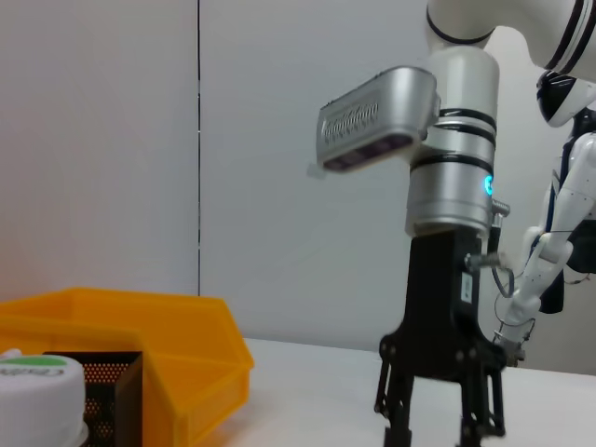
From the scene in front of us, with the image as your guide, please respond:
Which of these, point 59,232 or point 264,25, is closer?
point 59,232

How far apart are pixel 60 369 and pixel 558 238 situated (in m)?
1.771

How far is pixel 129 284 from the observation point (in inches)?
29.63

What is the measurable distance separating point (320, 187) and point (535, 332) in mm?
1906

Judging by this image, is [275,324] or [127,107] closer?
[127,107]

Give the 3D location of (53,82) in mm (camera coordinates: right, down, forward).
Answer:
(-253, -153, 610)

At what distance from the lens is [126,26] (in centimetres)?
72.5

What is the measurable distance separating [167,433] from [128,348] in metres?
0.070

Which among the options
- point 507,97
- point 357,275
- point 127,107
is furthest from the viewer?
point 507,97

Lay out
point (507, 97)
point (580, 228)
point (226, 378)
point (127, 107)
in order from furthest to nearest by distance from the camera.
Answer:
point (507, 97) → point (580, 228) → point (127, 107) → point (226, 378)

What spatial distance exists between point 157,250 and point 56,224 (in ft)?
0.672

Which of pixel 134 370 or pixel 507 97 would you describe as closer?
pixel 134 370

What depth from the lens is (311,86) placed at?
0.853m

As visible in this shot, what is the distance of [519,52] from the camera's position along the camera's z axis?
2294 mm

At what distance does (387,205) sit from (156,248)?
341 millimetres

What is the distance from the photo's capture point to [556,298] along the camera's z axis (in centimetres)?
184.9

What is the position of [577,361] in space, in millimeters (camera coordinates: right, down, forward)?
(1188, 564, 2381)

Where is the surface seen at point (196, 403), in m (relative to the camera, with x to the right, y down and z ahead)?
(-0.075, 0.139, 0.445)

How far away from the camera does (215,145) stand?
89.8 cm

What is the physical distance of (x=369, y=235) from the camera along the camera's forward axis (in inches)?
33.32

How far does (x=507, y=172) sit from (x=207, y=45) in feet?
5.765

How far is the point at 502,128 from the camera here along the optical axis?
2324 millimetres

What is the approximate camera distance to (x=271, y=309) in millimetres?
893
